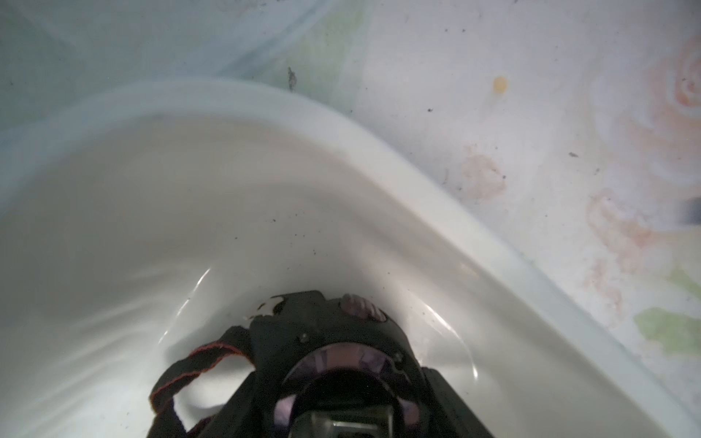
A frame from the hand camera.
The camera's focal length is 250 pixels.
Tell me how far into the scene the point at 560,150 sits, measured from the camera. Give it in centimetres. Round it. around 10 cm
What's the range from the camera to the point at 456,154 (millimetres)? around 101 mm
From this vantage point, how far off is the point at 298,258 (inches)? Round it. around 4 in
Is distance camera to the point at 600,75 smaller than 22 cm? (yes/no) yes
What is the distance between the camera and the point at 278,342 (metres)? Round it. around 0.07 m
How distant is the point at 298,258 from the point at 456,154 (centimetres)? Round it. around 8 cm
